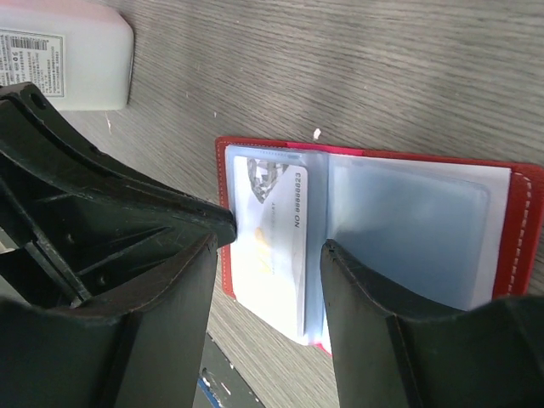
Is the red cover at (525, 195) to the gripper's left or to its right?
Going by the photo, right.
How far is the white credit card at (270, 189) from the end effector fingertips, in cm?
The gap is 2.7 cm.
